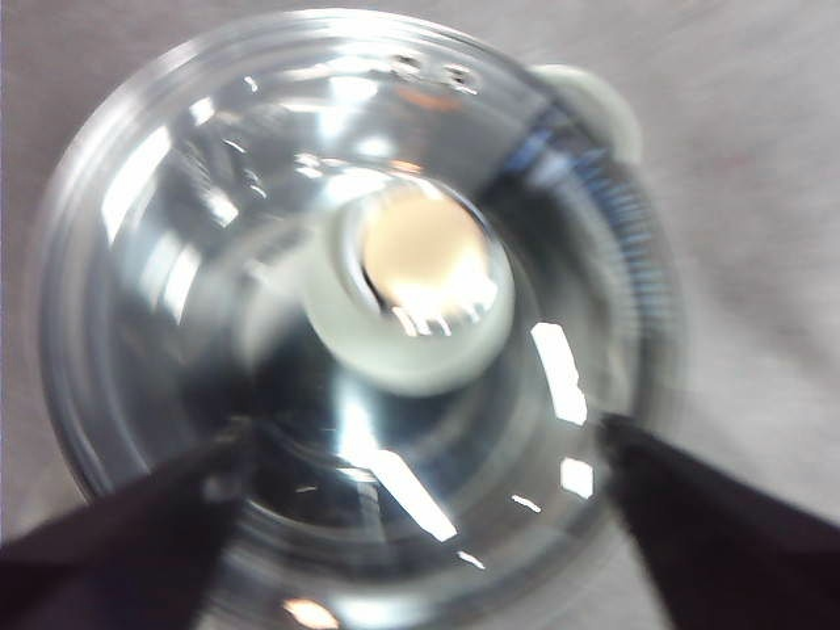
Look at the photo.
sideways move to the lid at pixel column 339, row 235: 26 millimeters to the left.
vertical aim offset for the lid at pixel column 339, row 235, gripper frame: 33 millimeters up.
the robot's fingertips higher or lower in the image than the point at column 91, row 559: Higher.
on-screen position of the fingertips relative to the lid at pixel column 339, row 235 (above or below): Below.
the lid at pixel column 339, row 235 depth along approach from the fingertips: 55 millimeters.
